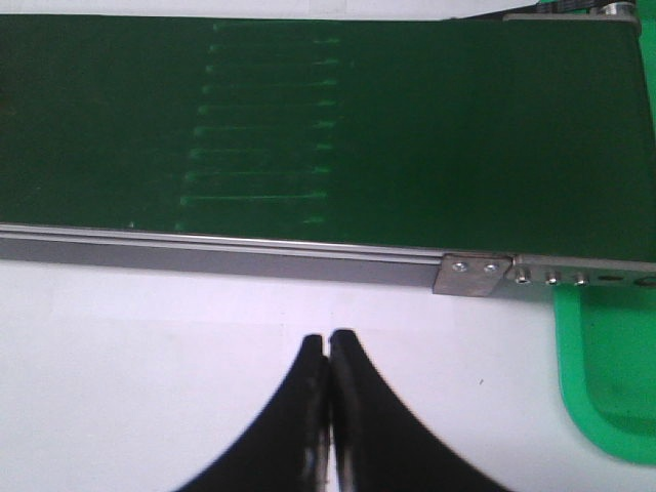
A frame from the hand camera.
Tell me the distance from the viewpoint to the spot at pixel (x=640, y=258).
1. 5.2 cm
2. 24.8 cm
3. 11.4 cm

2. 24.8 cm

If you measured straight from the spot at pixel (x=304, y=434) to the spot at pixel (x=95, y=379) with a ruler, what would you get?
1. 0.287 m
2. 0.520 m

1. 0.287 m

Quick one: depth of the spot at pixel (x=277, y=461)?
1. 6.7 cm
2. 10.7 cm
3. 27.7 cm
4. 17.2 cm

1. 6.7 cm

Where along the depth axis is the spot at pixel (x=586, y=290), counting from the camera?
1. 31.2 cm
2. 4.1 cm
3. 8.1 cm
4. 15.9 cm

1. 31.2 cm

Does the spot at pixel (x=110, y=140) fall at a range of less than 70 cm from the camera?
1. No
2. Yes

2. Yes

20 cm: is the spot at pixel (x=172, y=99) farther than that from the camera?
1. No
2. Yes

2. Yes

